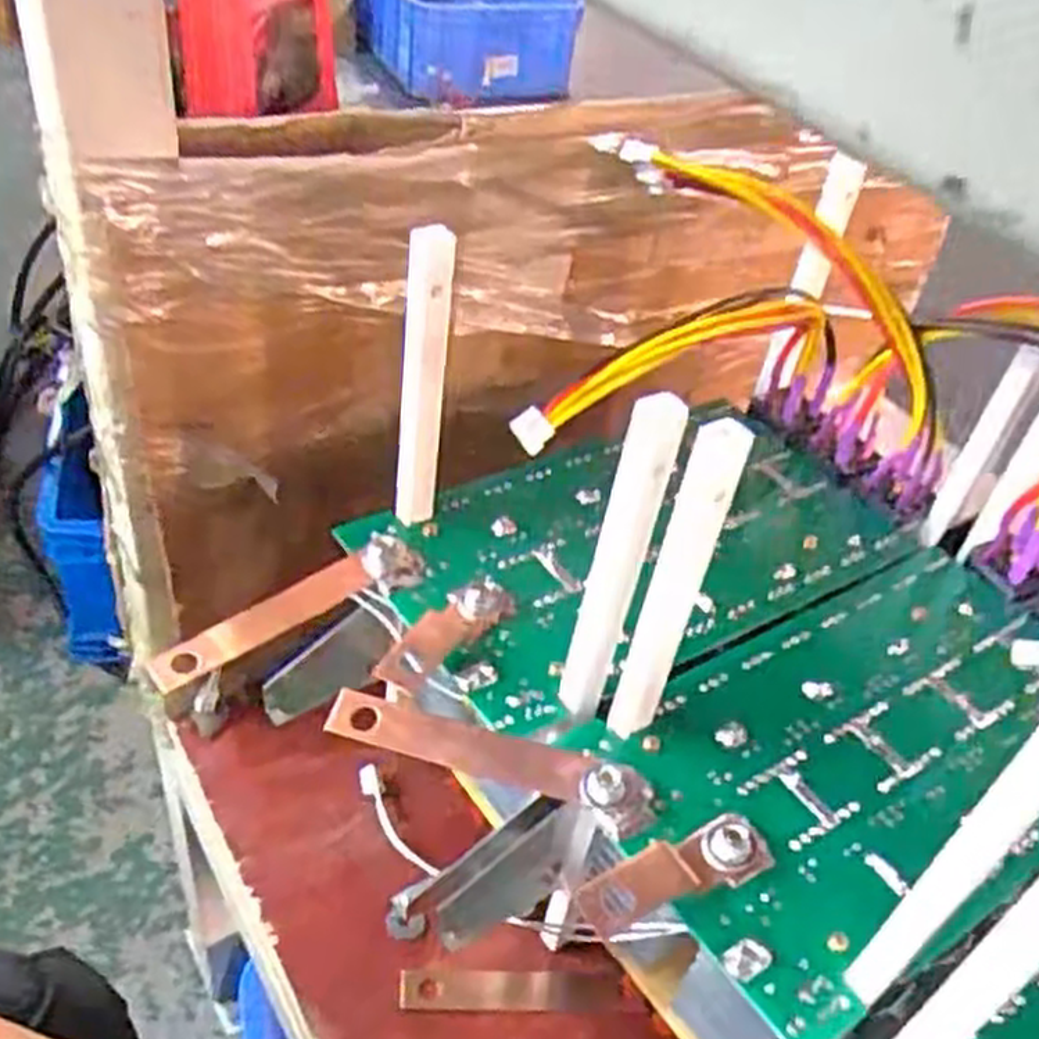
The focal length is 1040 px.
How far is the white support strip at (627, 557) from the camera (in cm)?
34.3
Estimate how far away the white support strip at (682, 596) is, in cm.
33.6
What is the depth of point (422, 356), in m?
0.401
